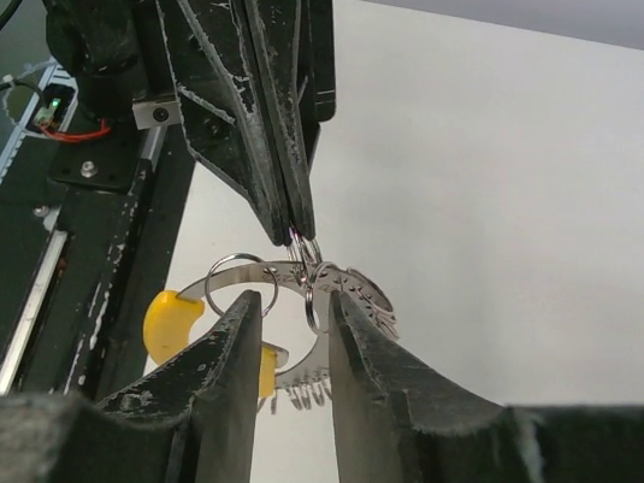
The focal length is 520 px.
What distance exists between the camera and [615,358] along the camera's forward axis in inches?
17.51

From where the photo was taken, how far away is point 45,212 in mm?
421

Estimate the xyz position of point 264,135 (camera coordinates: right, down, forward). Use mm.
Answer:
(-16, -29, 143)

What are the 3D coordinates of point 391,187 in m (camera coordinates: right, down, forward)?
(0.066, -0.052, 0.500)

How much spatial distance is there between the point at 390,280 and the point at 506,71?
32.7cm

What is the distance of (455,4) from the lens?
70.9 cm

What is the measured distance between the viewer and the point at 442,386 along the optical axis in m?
0.083

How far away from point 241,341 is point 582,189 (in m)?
0.521

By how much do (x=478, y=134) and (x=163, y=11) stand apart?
1.453ft

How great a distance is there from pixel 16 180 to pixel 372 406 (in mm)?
456

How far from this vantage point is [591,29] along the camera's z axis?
731 millimetres

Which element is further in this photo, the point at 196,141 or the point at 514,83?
the point at 514,83

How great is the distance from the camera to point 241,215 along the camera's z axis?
0.459m

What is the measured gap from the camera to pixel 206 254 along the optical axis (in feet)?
1.419

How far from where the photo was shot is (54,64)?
0.509 meters

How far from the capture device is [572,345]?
1.457 feet

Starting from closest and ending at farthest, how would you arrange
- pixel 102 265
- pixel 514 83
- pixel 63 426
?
pixel 63 426 < pixel 102 265 < pixel 514 83

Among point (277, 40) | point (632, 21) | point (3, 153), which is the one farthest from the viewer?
point (632, 21)

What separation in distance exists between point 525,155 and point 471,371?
0.253m

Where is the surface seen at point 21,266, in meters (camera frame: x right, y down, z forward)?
(-0.237, 0.020, 0.395)

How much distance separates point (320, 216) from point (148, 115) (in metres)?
0.269

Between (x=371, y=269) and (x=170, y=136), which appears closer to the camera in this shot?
(x=371, y=269)

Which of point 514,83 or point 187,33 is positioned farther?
point 514,83
